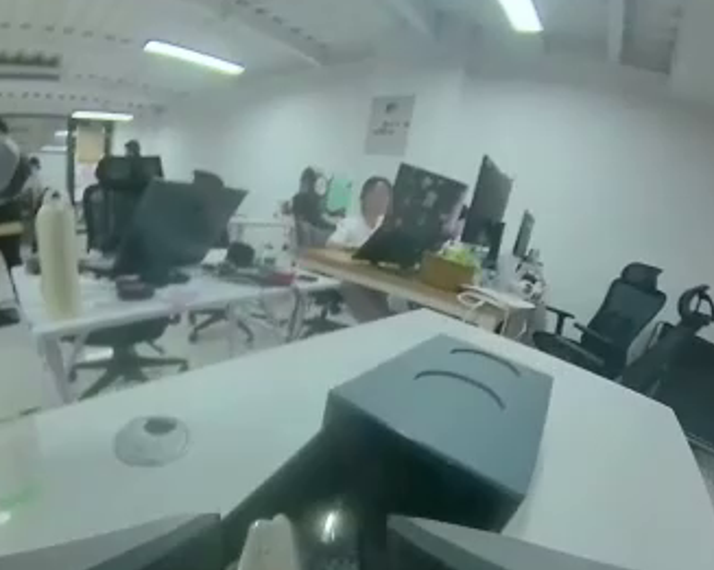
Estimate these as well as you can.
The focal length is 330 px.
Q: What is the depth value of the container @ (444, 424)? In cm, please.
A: around 24.2 centimeters
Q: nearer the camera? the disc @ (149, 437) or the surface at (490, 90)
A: the disc @ (149, 437)
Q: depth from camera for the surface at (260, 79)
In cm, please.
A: around 493.0 centimeters
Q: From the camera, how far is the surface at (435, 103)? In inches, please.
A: around 145.7 inches
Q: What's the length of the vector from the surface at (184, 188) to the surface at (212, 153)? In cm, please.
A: around 570.0 centimeters
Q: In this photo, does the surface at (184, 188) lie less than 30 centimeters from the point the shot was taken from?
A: no
